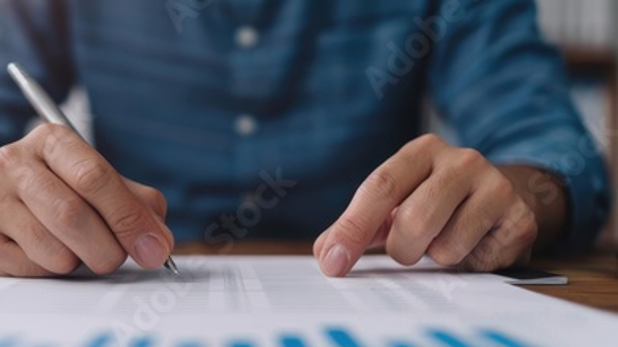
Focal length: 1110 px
the pen seen at (52, 114) width, estimated:
1 cm.
real length of the pen seen at (52, 114):
13 cm.
camera range to the pen seen at (52, 114):
53 cm.
